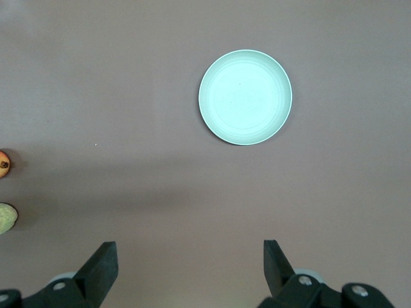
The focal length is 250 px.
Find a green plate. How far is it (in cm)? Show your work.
Pixel: (245, 96)
Opposite edges: (245, 49), (245, 145)
Span in pixels = 145 - 49 = 96 px
Physical span ≈ 23.0 cm
Depth = focal length * physical span / span in pixels = 250 * 23.0 / 96 = 59.9 cm
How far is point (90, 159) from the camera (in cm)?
63.2
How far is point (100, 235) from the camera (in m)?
0.66
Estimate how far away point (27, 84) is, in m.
0.61
